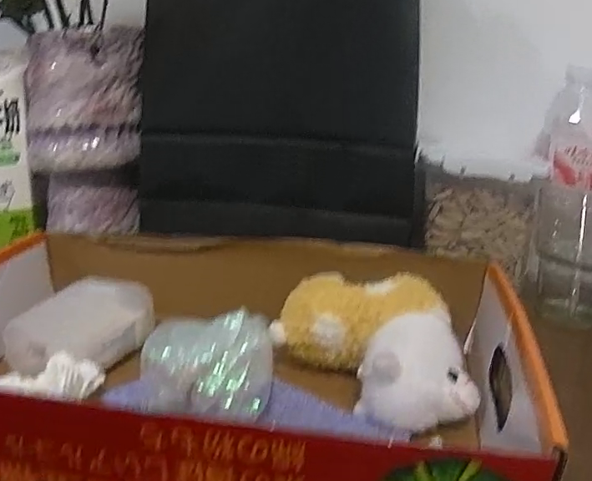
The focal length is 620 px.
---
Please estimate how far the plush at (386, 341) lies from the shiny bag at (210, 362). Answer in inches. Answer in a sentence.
They're about 3.9 inches apart.

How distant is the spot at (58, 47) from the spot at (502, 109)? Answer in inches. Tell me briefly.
Roughly 17.5 inches in a straight line.

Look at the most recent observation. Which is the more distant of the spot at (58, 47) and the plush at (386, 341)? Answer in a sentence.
The farther one is the spot at (58, 47).

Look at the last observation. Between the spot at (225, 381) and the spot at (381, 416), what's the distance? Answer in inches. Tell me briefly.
About 3.3 inches apart.

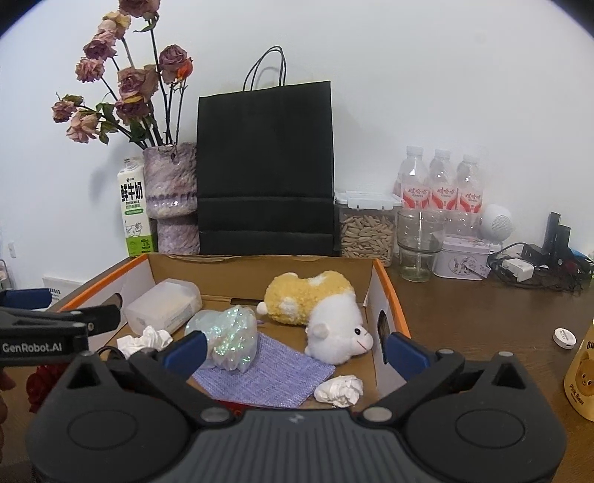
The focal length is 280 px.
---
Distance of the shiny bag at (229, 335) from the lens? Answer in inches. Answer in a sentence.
The shiny bag at (229, 335) sits about 8.9 inches away.

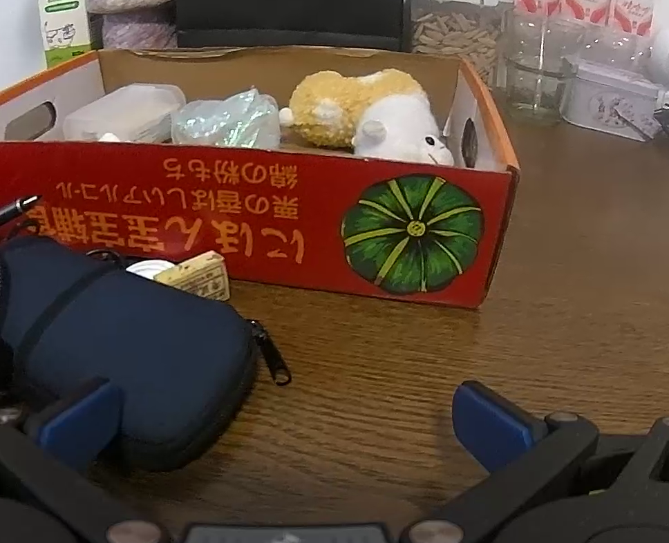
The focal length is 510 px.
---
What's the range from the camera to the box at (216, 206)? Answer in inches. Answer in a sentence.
Its depth is about 8.7 inches.

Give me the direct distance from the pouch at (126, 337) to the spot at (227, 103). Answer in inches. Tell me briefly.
6.8 inches

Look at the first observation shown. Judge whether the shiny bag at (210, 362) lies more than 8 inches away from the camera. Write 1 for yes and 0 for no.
1

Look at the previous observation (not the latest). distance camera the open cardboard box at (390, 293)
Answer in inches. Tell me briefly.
Roughly 9.8 inches.

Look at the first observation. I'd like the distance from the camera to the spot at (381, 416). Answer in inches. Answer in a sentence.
I'd estimate 12.2 inches.

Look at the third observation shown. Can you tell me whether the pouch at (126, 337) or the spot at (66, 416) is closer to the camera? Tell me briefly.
The spot at (66, 416), it seems.

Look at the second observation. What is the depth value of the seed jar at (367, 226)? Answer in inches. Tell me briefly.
About 18.4 inches.

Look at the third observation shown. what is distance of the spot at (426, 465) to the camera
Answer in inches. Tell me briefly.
Depth: 6.6 inches.

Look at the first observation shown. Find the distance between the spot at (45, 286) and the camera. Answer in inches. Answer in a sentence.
It's 17.9 inches away.

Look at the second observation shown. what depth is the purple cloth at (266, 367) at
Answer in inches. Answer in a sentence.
I'd say 9.9 inches.

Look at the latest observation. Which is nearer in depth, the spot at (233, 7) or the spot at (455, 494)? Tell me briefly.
Should be the spot at (455, 494).

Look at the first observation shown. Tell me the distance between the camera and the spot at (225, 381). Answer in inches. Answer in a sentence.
I'd say 11.4 inches.

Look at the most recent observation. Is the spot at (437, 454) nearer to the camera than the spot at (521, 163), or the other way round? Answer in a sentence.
It's the spot at (437, 454).

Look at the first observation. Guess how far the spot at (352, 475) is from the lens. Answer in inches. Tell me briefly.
7.8 inches or so.

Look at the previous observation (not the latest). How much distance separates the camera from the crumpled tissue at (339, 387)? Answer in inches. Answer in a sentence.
It's 8.2 inches away.

